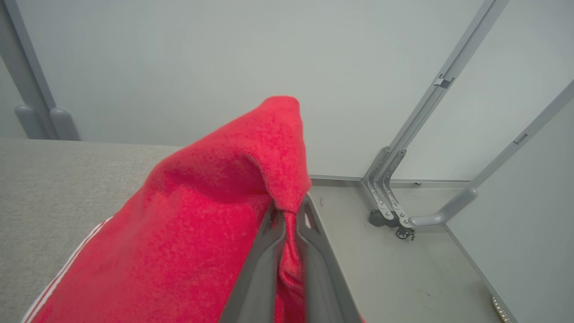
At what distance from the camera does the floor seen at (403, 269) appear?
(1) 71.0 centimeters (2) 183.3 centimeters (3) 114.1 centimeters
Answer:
(1)
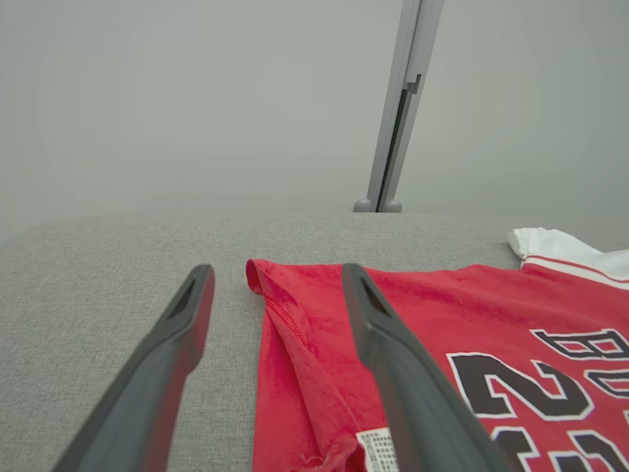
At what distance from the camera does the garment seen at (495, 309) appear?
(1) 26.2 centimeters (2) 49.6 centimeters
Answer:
(1)
